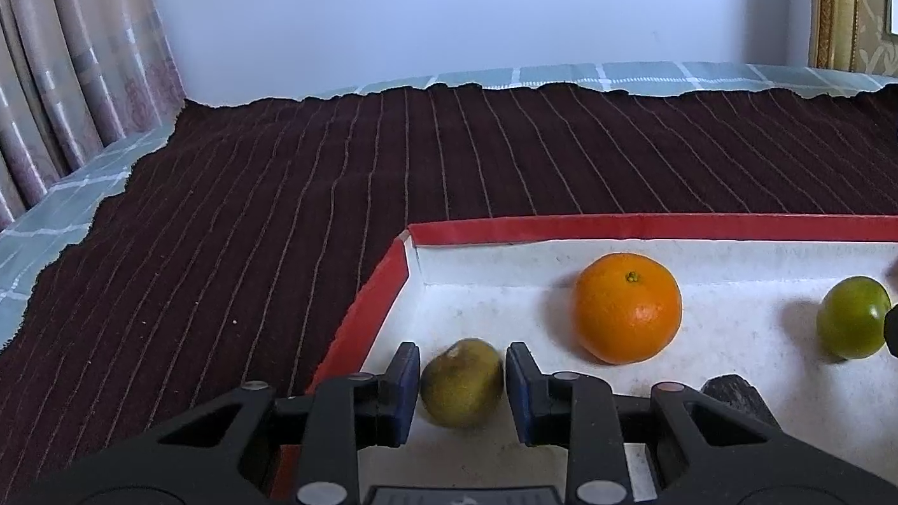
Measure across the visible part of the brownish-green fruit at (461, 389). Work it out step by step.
True span: about 2.7 cm
Opposite edges: (461, 339), (461, 428)
Span in the image = 428 - 339 = 89 px
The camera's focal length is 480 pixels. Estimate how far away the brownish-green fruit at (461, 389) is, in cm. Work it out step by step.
Depth = focal length * true span / span in the image = 480 * 2.7 / 89 = 14.6 cm
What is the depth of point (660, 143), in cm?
30.3
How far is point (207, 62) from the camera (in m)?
0.843
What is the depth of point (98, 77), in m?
0.721
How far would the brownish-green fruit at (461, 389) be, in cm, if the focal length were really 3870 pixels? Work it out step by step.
Depth = focal length * true span / span in the image = 3870 * 2.7 / 89 = 117.4 cm
